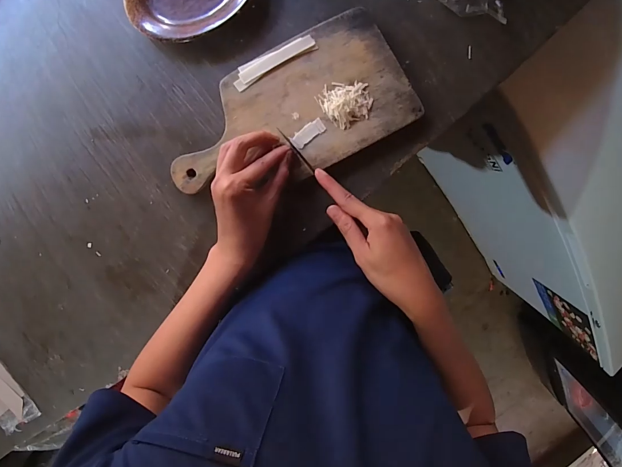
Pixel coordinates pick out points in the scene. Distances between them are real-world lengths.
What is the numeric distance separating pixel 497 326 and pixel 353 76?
1.575m

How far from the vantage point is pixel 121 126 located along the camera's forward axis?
426mm

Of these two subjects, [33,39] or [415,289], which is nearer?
[415,289]

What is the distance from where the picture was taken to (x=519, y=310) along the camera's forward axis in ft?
4.775

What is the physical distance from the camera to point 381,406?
9.62 inches

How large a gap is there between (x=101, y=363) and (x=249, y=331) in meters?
0.382

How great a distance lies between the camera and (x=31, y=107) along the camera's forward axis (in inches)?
16.41

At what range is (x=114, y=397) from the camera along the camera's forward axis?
0.303 m

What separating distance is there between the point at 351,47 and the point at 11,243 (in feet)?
2.142

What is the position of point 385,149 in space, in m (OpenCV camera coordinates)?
(0.095, -0.104, 0.428)

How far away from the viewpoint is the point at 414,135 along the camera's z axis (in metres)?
0.426

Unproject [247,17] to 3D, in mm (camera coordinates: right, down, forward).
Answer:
(-75, -282, 392)

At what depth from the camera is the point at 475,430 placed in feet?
1.135

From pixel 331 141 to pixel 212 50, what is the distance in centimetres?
19.8

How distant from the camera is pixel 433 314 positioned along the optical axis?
13.92 inches

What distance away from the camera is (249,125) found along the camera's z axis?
41.4cm

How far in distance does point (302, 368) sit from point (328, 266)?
168 millimetres

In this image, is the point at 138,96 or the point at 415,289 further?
the point at 138,96

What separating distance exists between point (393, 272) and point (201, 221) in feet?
0.841

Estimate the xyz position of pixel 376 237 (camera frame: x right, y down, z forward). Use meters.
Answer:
(0.068, 0.004, 0.362)
